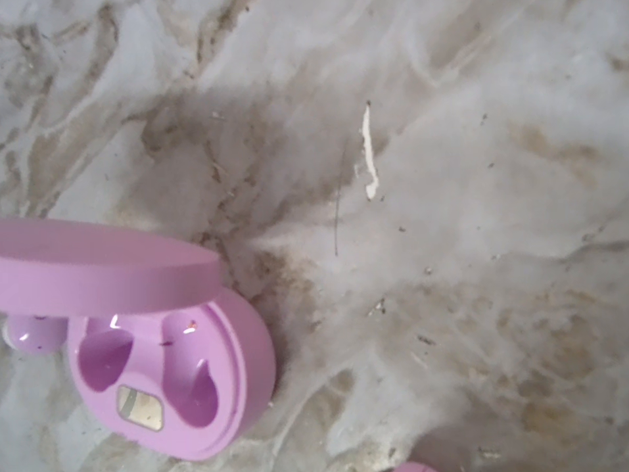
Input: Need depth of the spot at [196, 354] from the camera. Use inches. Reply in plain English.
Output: In this image, the depth of the spot at [196, 354] is roughly 4.5 inches.
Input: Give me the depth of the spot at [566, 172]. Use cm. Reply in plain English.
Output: The estimated depth of the spot at [566, 172] from the camera is 7.9 centimeters.
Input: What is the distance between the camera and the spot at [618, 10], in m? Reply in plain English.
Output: The distance between the lens and the spot at [618, 10] is 0.075 meters.
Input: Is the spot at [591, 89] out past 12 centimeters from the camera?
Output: no
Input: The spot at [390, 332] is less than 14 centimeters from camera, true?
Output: yes
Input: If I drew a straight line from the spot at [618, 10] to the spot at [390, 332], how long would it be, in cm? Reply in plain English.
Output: A straight line from the spot at [618, 10] to the spot at [390, 332] would be 7.3 centimeters long.
